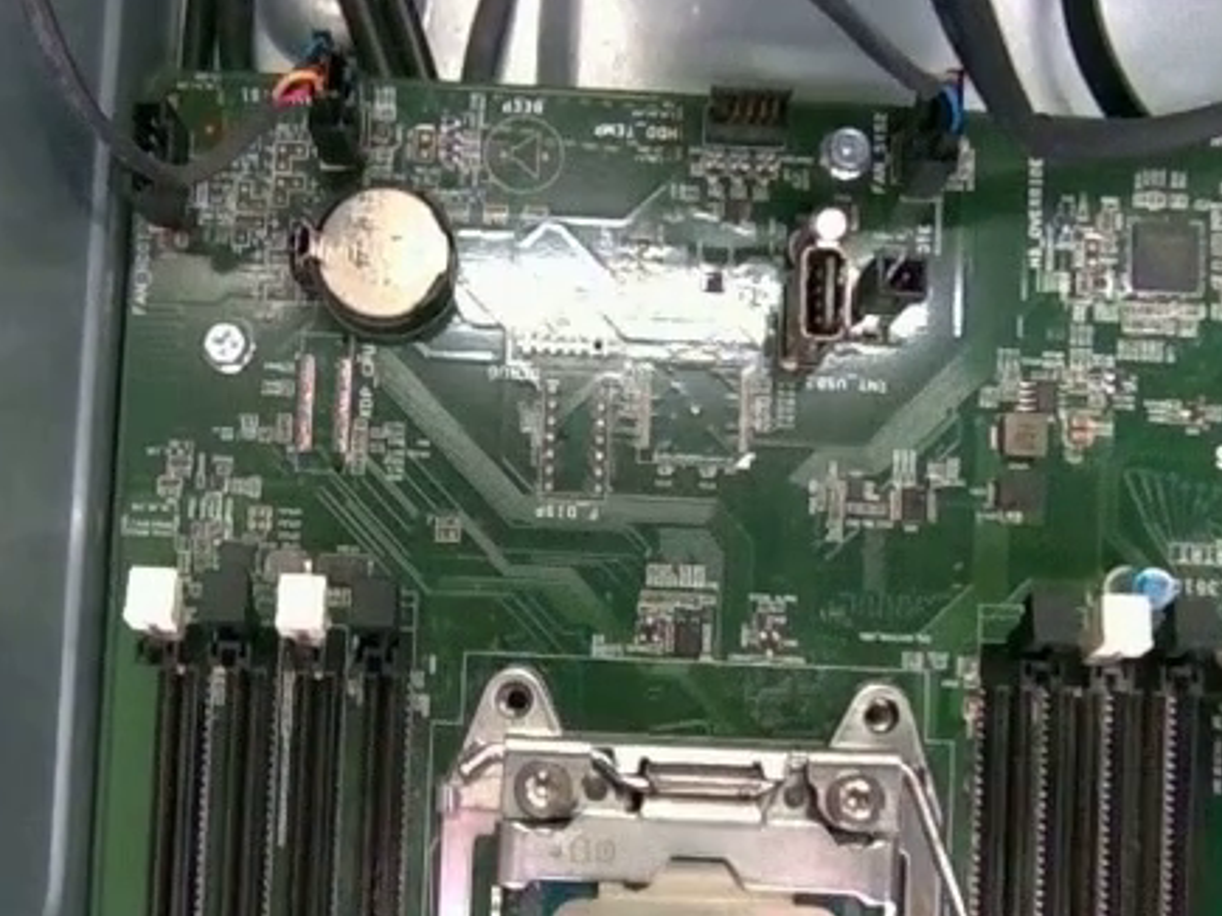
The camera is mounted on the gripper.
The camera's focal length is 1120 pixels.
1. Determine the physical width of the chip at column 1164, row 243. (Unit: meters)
0.012 metres
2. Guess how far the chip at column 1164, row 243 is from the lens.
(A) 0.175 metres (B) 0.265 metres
(A)
